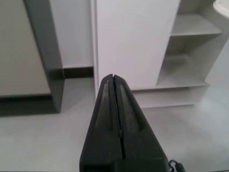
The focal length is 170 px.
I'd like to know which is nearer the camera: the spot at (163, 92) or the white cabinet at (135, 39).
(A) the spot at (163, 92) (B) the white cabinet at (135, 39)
(B)
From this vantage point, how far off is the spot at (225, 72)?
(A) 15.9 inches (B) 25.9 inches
(B)
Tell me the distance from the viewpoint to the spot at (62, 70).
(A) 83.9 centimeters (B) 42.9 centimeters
(A)
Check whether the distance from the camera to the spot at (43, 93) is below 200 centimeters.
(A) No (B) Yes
(B)
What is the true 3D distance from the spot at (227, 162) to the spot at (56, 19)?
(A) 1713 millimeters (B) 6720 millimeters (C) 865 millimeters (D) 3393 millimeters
(C)
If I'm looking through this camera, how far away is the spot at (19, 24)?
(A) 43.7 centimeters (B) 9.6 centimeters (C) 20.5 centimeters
(A)
